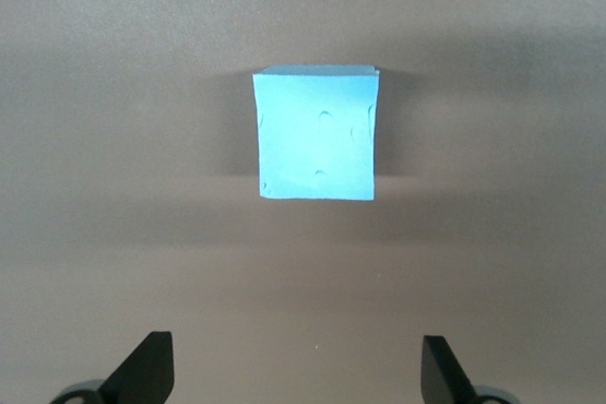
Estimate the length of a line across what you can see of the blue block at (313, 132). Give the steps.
True span ≈ 5.5 cm
Edges: (258, 132), (373, 132)
Span in pixels = 373 - 258 = 115 px
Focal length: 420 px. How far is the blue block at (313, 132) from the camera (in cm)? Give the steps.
Distance from the camera = focal length * true span / span in pixels = 420 * 5.5 / 115 = 20.1 cm
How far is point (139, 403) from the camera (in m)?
0.123
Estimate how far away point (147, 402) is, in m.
0.129
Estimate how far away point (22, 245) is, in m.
0.301
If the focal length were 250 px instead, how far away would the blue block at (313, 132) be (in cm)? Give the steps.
Distance from the camera = focal length * true span / span in pixels = 250 * 5.5 / 115 = 12.0 cm
